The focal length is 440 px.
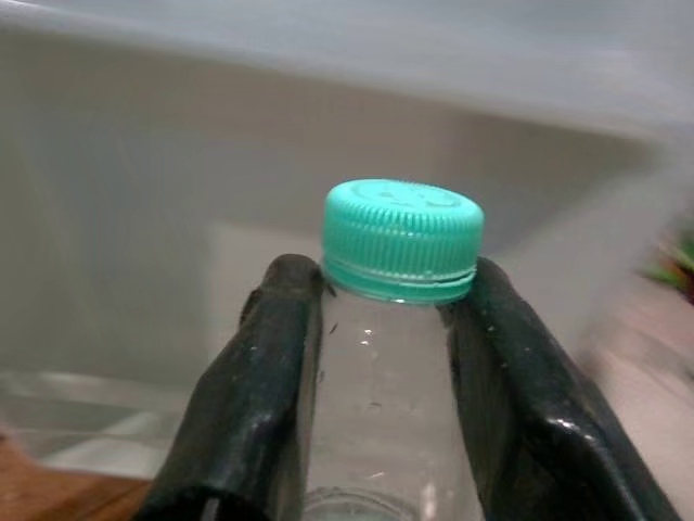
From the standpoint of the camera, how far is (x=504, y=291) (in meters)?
0.079

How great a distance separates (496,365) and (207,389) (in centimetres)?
4.1

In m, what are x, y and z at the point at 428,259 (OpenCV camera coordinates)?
(0.014, 0.000, 0.074)

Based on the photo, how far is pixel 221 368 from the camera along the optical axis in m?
0.061

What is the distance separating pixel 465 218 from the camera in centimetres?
7.6

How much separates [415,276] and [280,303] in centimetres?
2.3

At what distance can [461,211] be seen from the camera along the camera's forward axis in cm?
7.7

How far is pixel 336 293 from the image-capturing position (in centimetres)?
8.1

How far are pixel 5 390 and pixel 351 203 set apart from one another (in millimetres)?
287

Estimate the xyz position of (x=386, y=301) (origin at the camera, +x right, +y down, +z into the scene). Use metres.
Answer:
(0.007, 0.008, 0.078)

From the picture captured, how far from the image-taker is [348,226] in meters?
0.077

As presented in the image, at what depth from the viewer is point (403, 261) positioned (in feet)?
0.242

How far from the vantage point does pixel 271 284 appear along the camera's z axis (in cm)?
8.1

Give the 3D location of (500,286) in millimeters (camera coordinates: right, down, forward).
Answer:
(28, 5, 81)

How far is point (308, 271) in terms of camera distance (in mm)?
86

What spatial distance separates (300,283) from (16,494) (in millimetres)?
452
